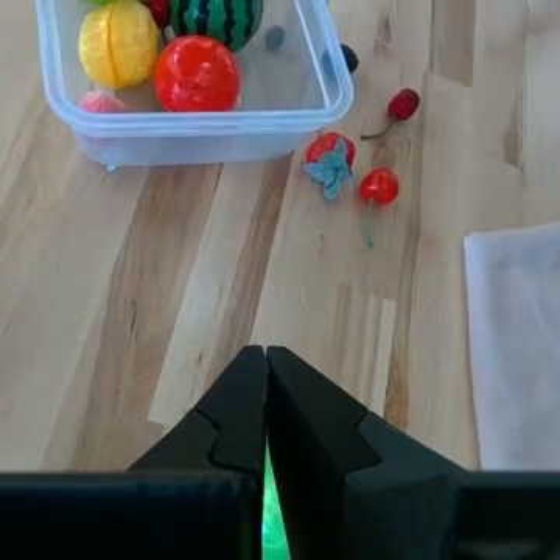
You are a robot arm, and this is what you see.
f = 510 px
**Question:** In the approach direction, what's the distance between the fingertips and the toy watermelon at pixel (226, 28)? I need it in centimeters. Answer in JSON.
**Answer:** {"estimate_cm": 26.1}

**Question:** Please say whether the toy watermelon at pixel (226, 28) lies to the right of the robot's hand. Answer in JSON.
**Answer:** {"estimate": false}

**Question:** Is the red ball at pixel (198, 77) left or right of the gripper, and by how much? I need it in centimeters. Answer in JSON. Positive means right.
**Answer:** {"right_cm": -2.9}

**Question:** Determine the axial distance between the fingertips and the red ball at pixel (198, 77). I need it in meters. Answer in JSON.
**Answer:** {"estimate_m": 0.230}

